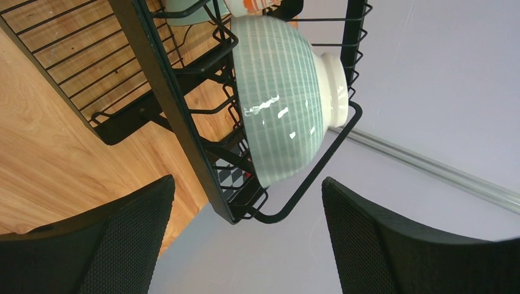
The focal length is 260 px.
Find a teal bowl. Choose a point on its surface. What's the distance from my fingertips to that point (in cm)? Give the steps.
Where the fingertips would meet: at (247, 180), depth ≈ 14.9 cm
Teal bowl: at (291, 81), depth ≈ 13.2 cm
Ahead = object depth - fingertip depth = 13.2 - 14.9 = -1.7 cm
Right of the fingertips ≈ 2.3 cm
Down from the fingertips ≈ -5.2 cm
Total distance = √(ahead² + right² + down²) = √((-1.7)² + 2.3² + (-5.2)²) = 5.9 cm
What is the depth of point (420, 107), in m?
0.595
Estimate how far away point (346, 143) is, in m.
0.762
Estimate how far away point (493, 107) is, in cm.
50.2
